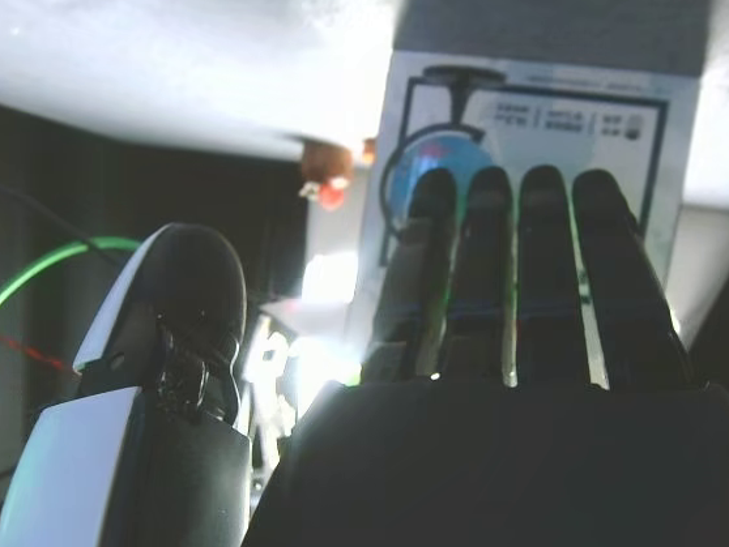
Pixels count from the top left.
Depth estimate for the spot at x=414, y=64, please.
Somewhere near 19.6 centimeters.

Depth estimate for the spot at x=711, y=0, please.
Somewhere near 11.3 centimeters.

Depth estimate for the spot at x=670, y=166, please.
Somewhere near 16.4 centimeters.

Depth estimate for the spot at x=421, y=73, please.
Somewhere near 19.6 centimeters.

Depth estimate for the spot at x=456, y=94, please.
Somewhere near 19.1 centimeters.

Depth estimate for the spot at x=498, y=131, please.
Somewhere near 18.6 centimeters.

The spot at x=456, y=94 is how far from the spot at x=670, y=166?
About 10.3 centimeters.

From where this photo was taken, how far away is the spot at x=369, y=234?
Depth: 21.3 centimeters.

